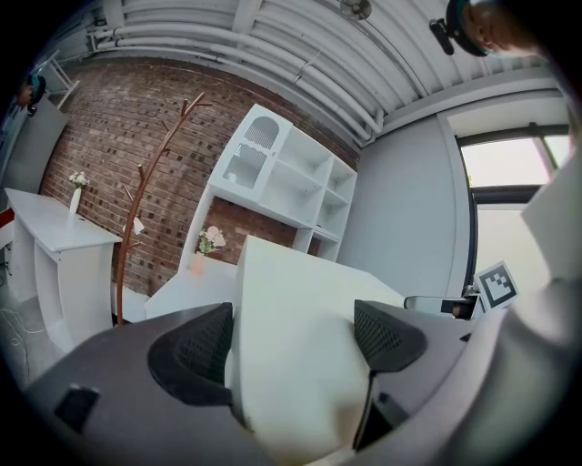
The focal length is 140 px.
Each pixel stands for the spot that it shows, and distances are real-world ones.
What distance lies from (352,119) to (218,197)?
1506 millimetres

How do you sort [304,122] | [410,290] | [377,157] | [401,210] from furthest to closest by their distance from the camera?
[377,157] → [304,122] → [401,210] → [410,290]

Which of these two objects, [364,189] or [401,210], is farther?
[364,189]

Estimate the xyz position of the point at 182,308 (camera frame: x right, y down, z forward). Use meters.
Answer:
(-0.397, 0.266, 0.382)

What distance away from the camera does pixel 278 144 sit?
0.798 m

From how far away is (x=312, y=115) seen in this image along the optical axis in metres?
1.287

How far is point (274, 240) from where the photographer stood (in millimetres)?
1154

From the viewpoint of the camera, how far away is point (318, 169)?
3.704ft

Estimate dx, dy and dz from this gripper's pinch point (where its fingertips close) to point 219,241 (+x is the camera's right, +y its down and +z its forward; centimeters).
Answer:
(-42.1, -1.1, 61.4)

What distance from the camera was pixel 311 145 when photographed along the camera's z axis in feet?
3.195

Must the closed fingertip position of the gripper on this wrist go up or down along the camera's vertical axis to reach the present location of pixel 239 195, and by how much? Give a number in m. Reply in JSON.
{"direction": "up", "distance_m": 0.269}

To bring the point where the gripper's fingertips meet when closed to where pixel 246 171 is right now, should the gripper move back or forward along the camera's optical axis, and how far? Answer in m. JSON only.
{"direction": "forward", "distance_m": 0.619}

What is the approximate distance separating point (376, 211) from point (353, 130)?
1.007 metres

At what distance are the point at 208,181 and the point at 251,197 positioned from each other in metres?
0.250

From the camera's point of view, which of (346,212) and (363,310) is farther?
(346,212)

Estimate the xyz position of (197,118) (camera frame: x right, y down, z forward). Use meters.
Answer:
(-0.795, -0.968, 0.813)

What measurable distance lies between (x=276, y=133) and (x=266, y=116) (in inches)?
5.66

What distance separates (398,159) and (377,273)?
3.799ft

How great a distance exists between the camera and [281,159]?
1.063 m

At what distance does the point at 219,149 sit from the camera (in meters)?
0.925

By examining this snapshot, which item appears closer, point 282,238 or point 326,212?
point 282,238

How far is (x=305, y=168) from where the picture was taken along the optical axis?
1168 mm

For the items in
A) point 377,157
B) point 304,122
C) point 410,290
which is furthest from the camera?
point 377,157

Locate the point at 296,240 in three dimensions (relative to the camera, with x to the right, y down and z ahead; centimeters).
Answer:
(3.3, 5.2, 108.8)

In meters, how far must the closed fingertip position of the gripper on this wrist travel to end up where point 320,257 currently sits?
1.113

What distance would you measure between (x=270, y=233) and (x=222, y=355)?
1087 millimetres

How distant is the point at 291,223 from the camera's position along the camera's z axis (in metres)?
1.021
